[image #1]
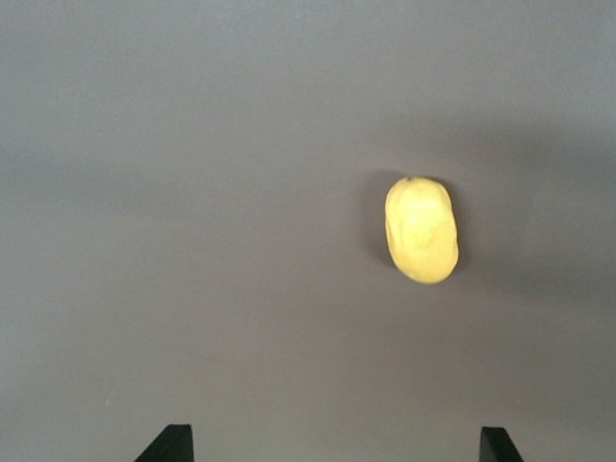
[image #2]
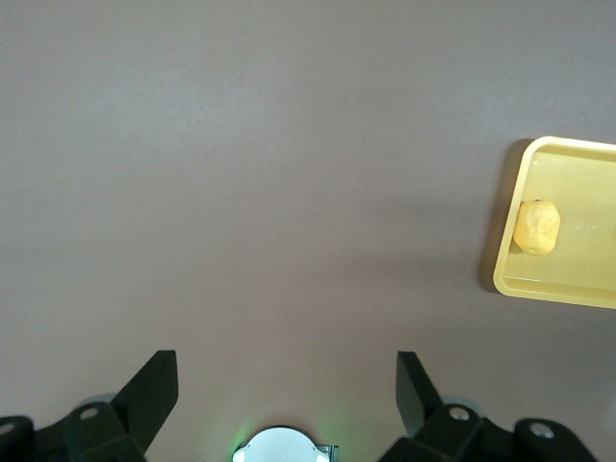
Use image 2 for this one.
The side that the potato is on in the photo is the right.
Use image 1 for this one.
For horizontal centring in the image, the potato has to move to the left.
